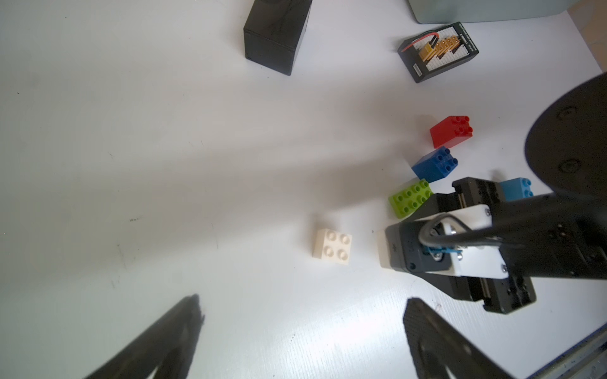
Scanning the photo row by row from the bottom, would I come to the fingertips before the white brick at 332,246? Yes.
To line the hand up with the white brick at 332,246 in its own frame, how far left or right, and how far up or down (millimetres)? It's 32mm right and 67mm down in the gripper's frame.
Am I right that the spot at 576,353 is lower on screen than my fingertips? Yes.
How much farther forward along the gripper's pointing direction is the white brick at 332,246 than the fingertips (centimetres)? Approximately 11.3cm.
